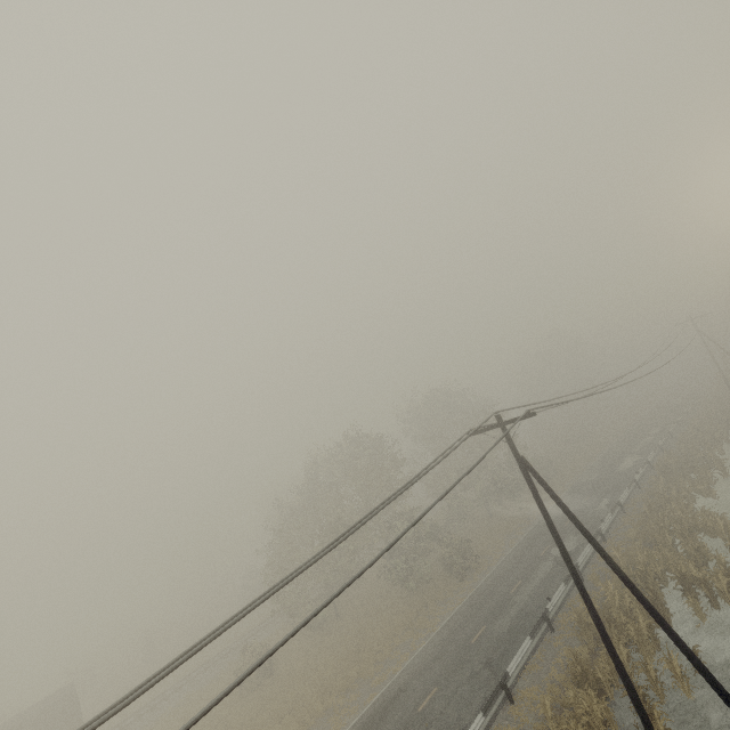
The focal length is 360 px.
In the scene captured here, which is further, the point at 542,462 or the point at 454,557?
the point at 542,462

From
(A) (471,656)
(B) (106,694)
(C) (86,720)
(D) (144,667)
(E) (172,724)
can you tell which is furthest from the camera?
(D) (144,667)

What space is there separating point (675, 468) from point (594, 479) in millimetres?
8275

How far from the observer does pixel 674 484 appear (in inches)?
1145

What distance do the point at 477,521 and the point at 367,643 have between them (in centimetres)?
2168

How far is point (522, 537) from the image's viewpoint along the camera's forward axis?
33.4 meters

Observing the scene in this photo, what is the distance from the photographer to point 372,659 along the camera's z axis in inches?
958

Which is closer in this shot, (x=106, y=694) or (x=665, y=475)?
(x=665, y=475)

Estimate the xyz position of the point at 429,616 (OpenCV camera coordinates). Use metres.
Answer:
(4.81, 18.78, 27.25)

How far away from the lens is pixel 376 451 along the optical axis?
113 feet

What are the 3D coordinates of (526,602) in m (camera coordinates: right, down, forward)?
(10.27, 15.14, 23.23)

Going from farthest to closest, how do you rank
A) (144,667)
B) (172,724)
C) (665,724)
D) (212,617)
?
(212,617) → (144,667) → (172,724) → (665,724)

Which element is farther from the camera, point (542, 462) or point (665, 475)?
point (542, 462)

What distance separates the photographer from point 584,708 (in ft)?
43.9

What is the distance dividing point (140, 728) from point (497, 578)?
99.7ft

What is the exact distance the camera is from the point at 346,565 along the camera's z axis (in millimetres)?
33219

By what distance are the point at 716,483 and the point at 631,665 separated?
22.5 meters

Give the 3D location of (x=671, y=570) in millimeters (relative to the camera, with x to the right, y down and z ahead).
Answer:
(17450, 11731, 20797)
